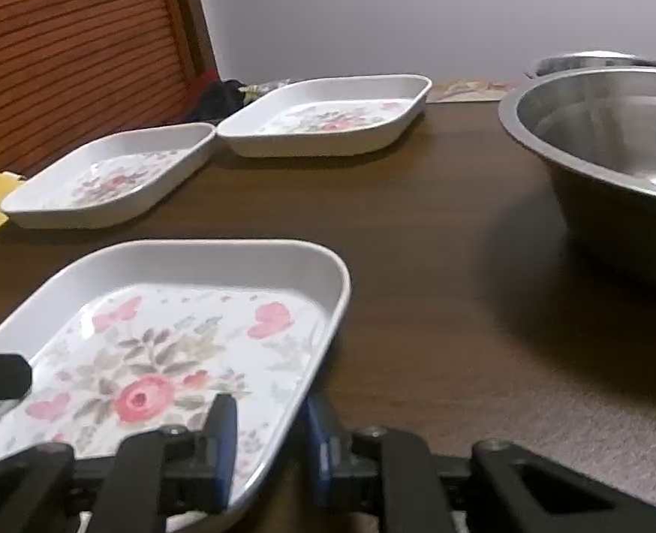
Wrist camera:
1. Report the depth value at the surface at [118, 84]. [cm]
Approximately 111 centimetres.
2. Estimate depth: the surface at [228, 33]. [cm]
Approximately 226 centimetres.
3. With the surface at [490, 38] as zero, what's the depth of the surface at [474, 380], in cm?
Approximately -176 centimetres.
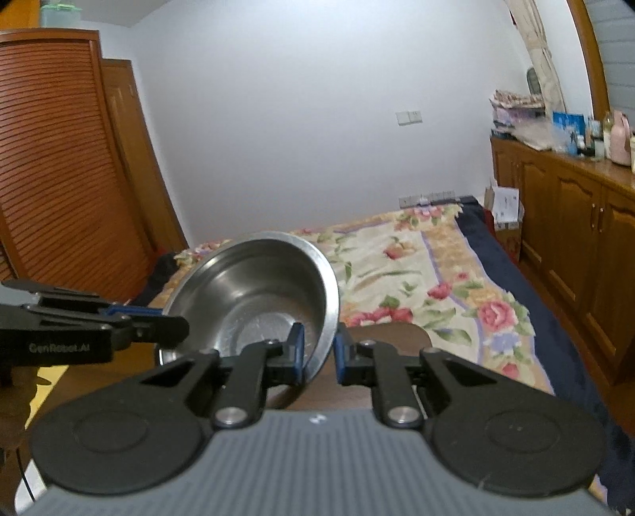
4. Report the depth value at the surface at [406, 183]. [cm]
Approximately 194 centimetres.
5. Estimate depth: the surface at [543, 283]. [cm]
Approximately 130 centimetres.
